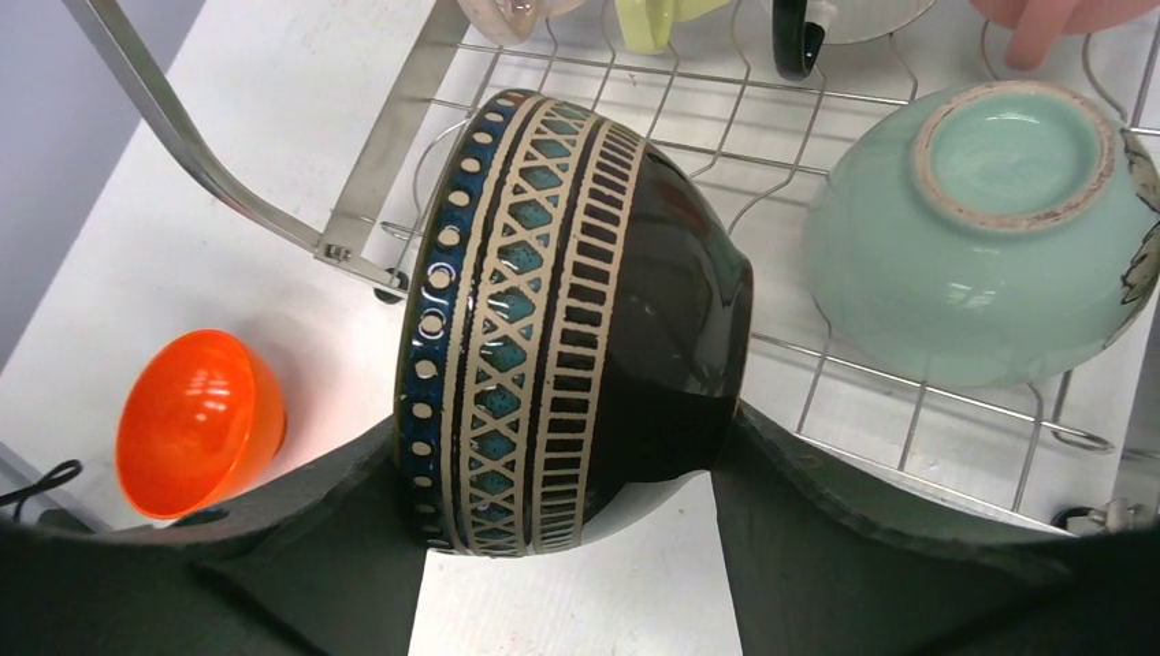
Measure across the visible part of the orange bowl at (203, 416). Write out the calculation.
Physical span ≈ 11.6 cm
Opposite edges: (132, 505), (258, 354)
Span in the image = √((258 - 132)² + (505 - 354)²) = 197 px
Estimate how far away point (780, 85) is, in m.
0.34
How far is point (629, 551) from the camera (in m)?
0.29
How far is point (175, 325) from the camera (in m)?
0.47
